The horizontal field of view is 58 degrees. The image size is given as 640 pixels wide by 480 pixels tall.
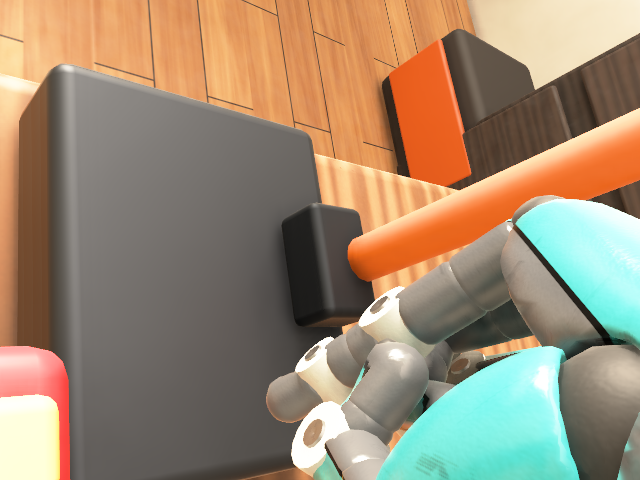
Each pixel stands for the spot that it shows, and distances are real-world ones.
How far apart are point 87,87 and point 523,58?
92.33 inches

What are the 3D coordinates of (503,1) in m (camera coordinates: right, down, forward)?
(0.757, -0.984, 2.372)

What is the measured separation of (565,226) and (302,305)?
0.17 m

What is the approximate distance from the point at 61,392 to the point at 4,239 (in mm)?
129

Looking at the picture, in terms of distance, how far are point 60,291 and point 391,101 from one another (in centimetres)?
166.7

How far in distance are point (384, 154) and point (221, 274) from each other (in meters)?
1.53

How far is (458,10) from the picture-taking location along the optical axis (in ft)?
7.94

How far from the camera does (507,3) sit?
2.36 metres

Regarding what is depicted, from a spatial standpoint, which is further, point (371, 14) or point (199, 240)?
point (371, 14)

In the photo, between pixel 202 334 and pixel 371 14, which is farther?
pixel 371 14

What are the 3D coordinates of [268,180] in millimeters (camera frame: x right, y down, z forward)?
(-23, -27, 262)

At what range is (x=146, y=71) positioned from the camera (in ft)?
4.05

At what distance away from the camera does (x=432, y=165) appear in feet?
5.25

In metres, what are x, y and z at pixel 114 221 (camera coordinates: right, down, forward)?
(-0.073, -0.007, 0.205)

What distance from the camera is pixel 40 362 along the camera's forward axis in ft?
0.40

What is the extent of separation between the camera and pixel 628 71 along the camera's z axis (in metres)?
1.24

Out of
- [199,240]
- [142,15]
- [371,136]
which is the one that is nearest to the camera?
[199,240]

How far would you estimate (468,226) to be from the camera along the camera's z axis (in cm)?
20.3

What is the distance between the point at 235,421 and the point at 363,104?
1.60 meters

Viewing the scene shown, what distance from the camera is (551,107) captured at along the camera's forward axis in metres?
1.36

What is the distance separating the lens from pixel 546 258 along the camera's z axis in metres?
0.07

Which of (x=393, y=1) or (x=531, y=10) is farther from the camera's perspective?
(x=531, y=10)

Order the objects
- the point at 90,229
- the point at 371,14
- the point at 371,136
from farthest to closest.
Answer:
the point at 371,14, the point at 371,136, the point at 90,229
